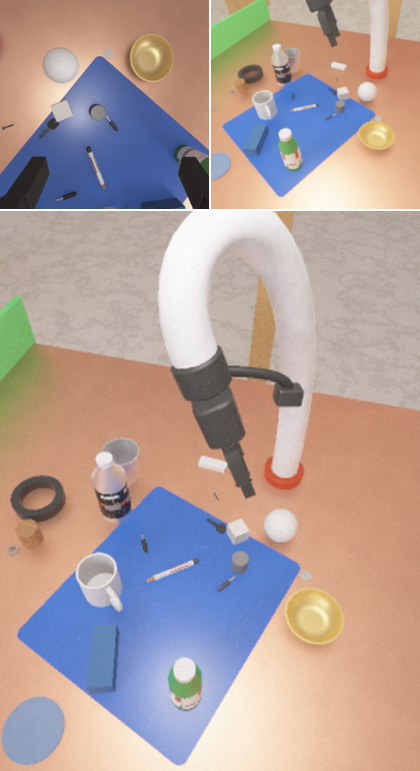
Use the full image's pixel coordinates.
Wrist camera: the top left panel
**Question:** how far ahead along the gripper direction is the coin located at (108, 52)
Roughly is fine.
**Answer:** 292 millimetres

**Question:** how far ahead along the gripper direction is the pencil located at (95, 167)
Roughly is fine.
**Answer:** 186 millimetres

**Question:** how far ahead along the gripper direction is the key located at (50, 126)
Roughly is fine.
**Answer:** 204 millimetres

